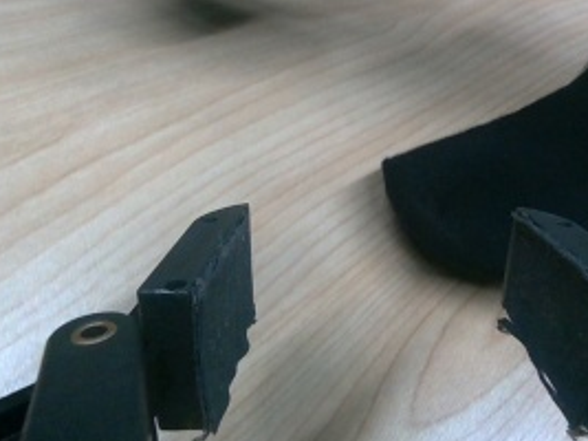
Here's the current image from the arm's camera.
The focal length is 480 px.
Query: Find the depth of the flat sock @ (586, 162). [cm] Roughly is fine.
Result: Roughly 19cm
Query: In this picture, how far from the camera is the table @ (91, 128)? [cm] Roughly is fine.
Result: Roughly 16cm
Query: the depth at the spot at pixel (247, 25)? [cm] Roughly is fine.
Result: Roughly 21cm
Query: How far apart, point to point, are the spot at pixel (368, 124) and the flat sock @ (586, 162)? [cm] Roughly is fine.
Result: Roughly 10cm
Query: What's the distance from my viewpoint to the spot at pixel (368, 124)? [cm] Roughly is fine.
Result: Roughly 19cm
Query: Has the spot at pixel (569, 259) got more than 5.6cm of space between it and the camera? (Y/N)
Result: Y
